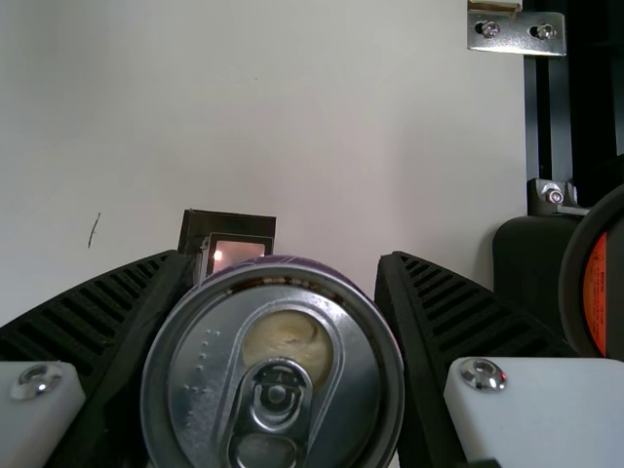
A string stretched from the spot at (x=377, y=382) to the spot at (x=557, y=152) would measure 246 mm.
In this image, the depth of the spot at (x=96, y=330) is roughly 88 mm.
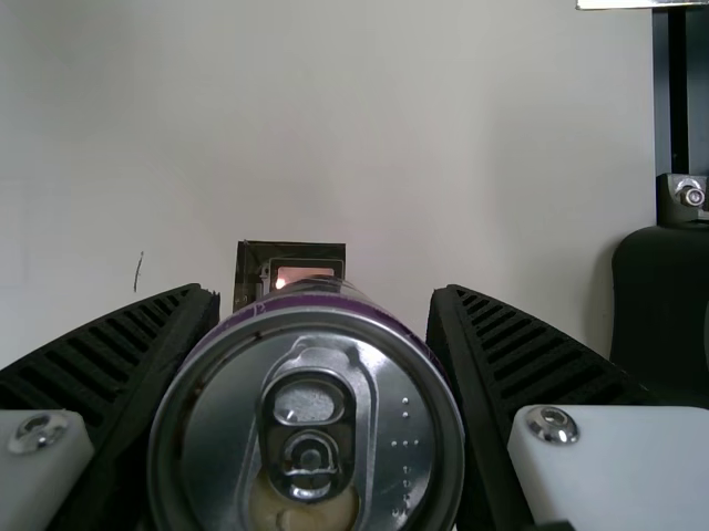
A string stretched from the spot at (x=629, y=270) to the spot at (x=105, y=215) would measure 275 mm.
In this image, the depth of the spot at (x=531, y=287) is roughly 225 mm.
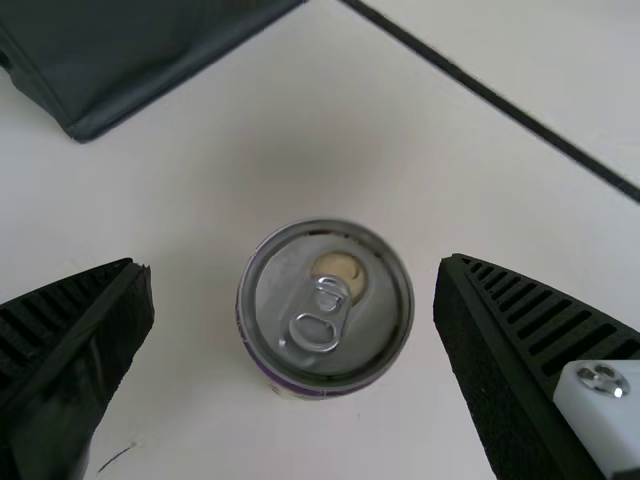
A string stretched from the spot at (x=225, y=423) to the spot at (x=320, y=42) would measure 317 mm.
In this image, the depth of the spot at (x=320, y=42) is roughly 354 mm.
